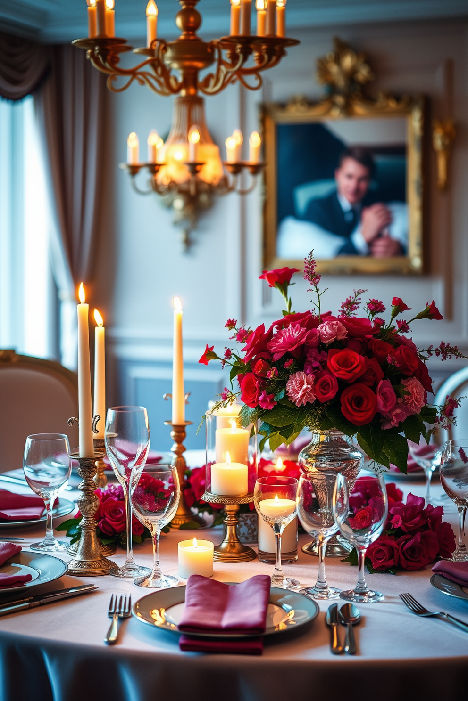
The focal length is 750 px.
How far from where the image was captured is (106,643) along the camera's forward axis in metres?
0.99

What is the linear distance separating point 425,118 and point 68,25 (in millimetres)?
1887

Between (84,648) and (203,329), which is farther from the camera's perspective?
(203,329)

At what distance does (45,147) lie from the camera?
3994 millimetres

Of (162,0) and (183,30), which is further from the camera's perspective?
(162,0)

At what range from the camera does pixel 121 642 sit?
0.99 meters

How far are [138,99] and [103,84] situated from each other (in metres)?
0.20

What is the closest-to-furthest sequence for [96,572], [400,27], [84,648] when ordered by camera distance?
[84,648], [96,572], [400,27]

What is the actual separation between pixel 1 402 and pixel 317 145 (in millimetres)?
2214

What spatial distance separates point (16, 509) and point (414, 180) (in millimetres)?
2744

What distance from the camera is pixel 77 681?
0.99 metres

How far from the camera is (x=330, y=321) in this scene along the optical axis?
128cm

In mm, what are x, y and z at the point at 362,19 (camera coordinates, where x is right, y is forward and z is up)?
(620, 3643, 1605)

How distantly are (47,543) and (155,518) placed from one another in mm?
318

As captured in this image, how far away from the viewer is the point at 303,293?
389 centimetres

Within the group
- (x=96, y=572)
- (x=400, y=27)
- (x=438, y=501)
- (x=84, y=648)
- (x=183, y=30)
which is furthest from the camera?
(x=400, y=27)

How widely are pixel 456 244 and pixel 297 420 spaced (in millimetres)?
2665

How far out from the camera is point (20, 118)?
411 cm

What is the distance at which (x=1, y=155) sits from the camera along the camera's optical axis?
4027 millimetres

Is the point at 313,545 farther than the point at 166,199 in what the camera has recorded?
No

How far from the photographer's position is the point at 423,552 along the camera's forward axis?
1.28 metres

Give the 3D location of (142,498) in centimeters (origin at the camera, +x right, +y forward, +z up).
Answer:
(-14, 117, -23)

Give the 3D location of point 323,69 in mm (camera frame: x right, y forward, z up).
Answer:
(446, 3738, 1399)
